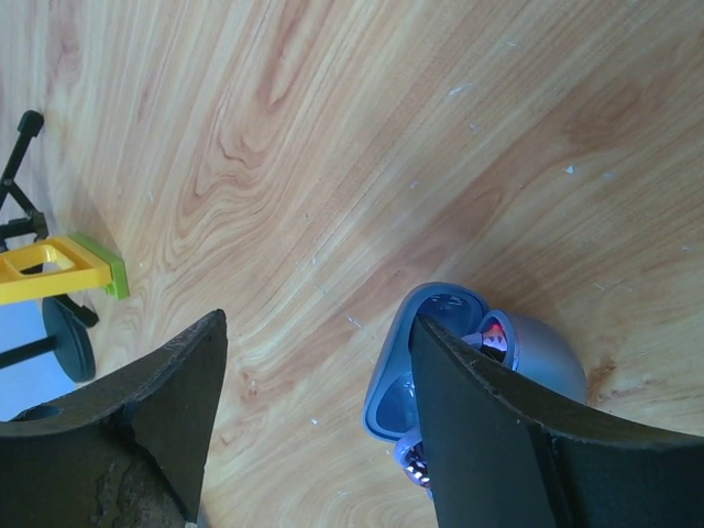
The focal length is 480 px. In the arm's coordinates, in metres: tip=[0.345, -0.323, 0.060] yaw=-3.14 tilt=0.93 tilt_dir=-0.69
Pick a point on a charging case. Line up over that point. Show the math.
Charging case: pixel (389, 372)
Where the gripper would land: (401, 288)
Offset right in the picture ~ 0.019 m, after correcting for the viewing angle (in raw pixels, the point is left of the landing spot)
Offset up in the picture ~ -0.015 m
Picture right, in the arm's axes = (cos(yaw), sin(yaw)) = (cos(-3.14), sin(-3.14)) = (-1.000, -0.002)
Picture up, in the arm's axes = (-sin(yaw), cos(yaw)) = (0.002, -1.000)
Move = offset right * picture right + offset up * picture up = 0.019 * (-1.000, -0.002) + (-0.015) * (0.002, -1.000) = (-0.019, 0.015) m
Goal = tip + move = (0.345, -0.323) + (-0.019, 0.015) = (0.326, -0.308) m
Distance to move = sqrt((-0.019)**2 + 0.015**2) = 0.024 m
Lined up already (within 0.02 m)? 0.024 >= 0.02, so no
